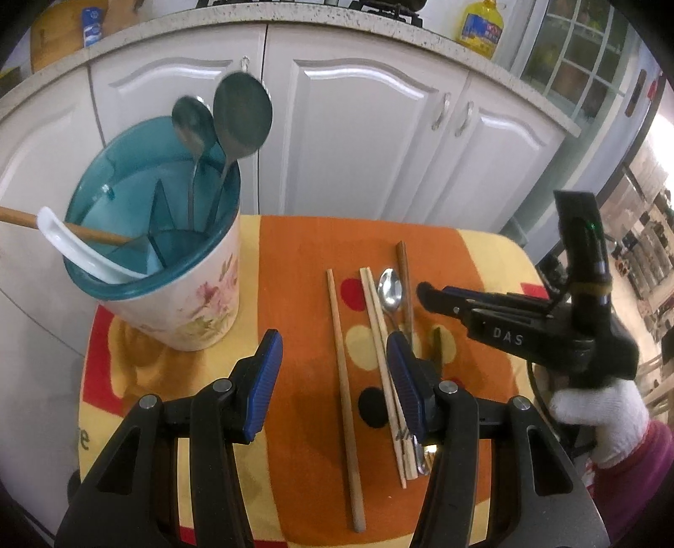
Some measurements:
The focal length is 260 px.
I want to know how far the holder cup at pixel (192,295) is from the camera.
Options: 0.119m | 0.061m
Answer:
0.119m
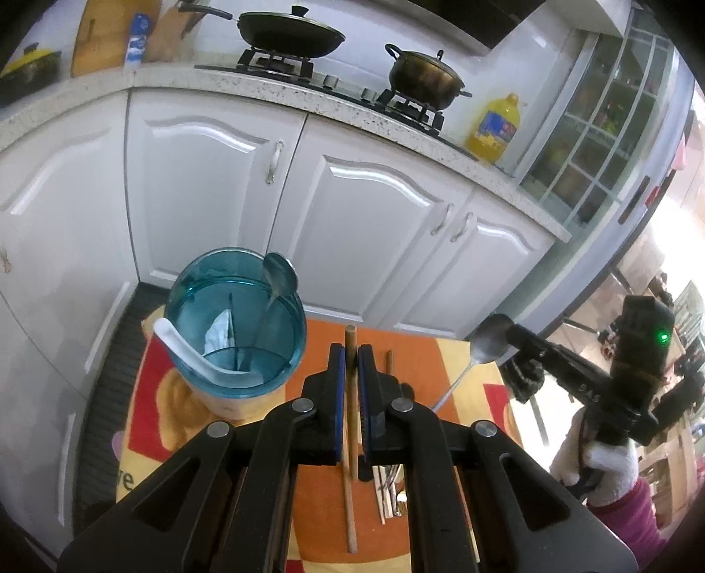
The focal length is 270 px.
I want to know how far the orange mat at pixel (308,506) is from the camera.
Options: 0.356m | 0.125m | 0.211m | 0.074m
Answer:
0.211m
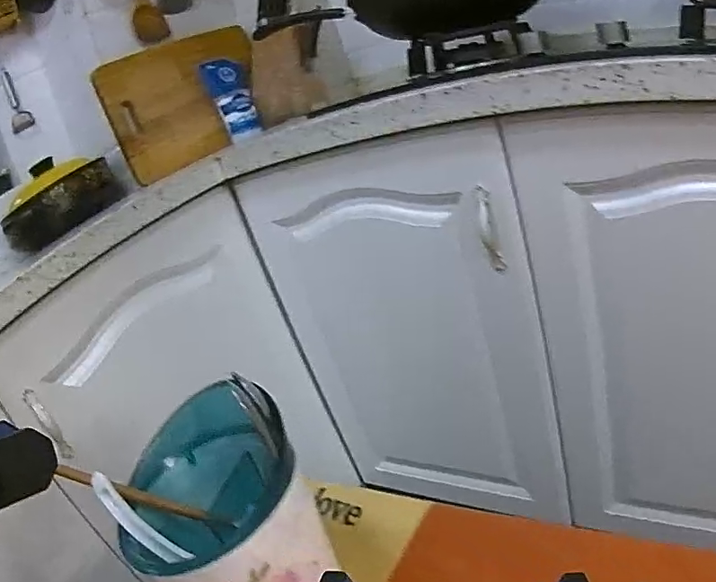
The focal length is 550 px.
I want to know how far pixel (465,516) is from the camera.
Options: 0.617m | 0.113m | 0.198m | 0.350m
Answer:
0.350m
